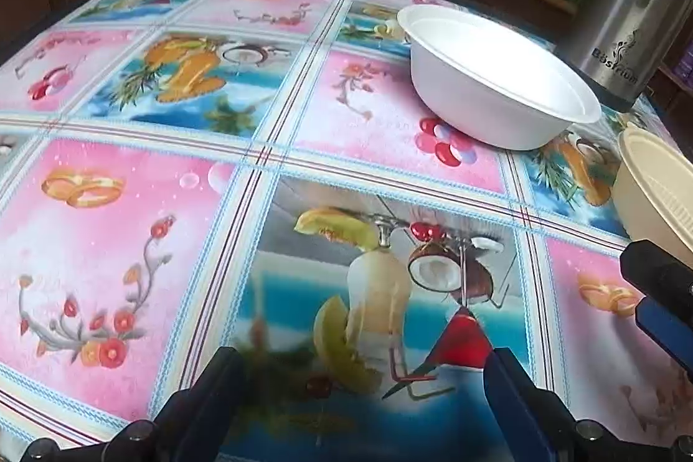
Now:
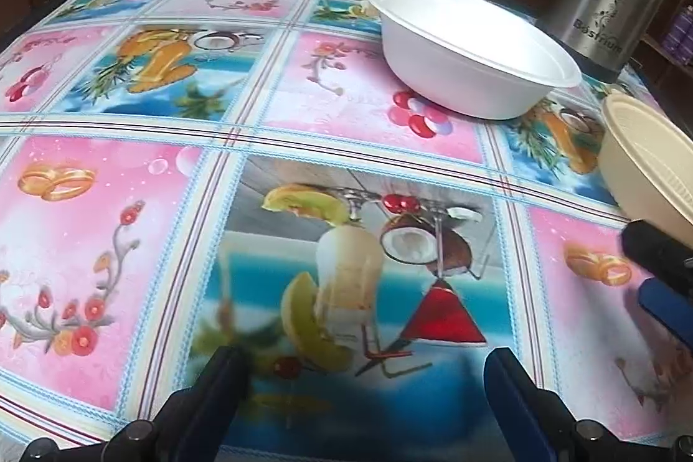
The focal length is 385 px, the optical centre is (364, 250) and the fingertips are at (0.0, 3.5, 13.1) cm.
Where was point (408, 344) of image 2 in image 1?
[433, 369]
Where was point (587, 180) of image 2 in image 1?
[601, 212]
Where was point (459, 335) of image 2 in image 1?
[479, 361]
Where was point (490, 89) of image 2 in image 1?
[514, 120]
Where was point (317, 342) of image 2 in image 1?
[347, 363]
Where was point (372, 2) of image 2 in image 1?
[402, 25]
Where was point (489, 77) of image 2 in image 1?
[513, 110]
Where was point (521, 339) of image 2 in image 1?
[536, 366]
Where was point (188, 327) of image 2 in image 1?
[221, 345]
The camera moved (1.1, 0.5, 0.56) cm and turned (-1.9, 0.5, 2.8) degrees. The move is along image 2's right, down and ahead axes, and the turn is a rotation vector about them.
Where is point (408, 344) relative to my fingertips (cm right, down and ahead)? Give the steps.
Match in image 1: (433, 369)
Lens distortion: too large to triangulate
Depth ≈ 13.6 cm
Right of the camera = (x - centre x) * depth / focal length = (408 - 364) * 13.6 / 385 = 1.6 cm
Down from the camera = (y - centre y) * depth / focal length = (344 - 250) * 13.6 / 385 = 3.3 cm
Offset = (right, down, depth) - fingertips = (1.6, 3.3, 13.6) - (0.0, 3.5, 13.1) = (1.6, -0.2, 0.5) cm
Between the fingers? maybe
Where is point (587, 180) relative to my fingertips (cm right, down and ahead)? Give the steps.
Match in image 1: (601, 212)
Lens distortion: too large to triangulate
Depth ≈ 22.2 cm
Right of the camera ≈ 14.9 cm
Down from the camera ≈ -4.6 cm
Offset = (right, down, depth) - fingertips = (14.9, -4.6, 22.2) - (0.0, 3.5, 13.1) = (14.9, -8.1, 9.1) cm
Between the fingers? no
